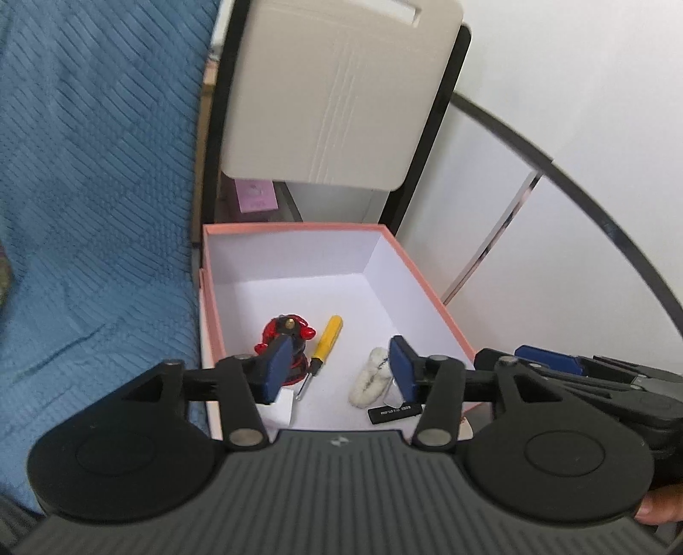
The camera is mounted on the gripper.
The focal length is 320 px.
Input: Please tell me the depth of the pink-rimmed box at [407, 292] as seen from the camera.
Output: about 0.533 m
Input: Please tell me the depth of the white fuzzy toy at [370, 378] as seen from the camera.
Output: about 0.433 m
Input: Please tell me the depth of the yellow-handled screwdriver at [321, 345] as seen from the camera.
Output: about 0.475 m
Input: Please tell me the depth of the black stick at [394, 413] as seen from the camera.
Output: about 0.432 m
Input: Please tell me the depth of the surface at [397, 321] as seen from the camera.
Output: about 0.563 m
